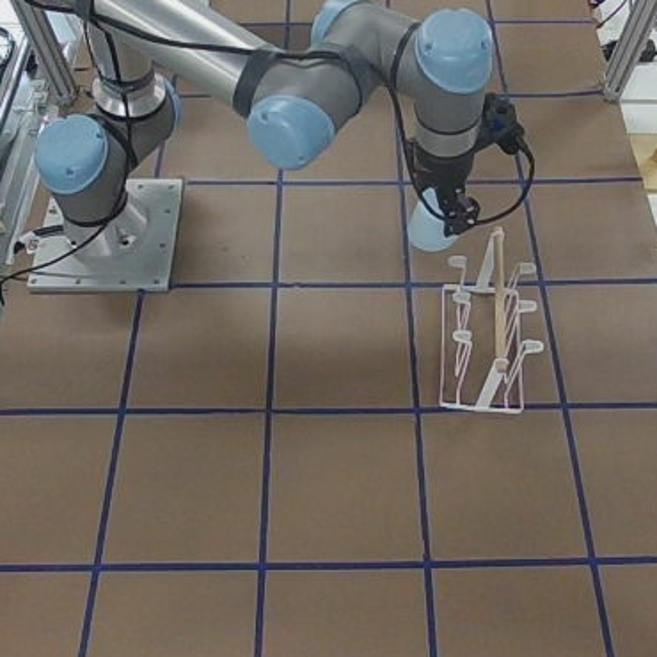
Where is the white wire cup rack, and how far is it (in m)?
(482, 347), 1.116 m
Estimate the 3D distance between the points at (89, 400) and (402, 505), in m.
0.531
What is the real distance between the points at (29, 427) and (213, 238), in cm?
45.6
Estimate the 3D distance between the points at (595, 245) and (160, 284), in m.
0.803
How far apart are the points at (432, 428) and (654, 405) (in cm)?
36.2
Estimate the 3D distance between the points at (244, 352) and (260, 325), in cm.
5.7
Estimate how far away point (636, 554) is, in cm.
94.9
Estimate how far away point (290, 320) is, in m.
1.148
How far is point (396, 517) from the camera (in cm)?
98.0
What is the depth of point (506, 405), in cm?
106.1
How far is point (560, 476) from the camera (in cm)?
100.6
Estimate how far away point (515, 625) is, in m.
0.907
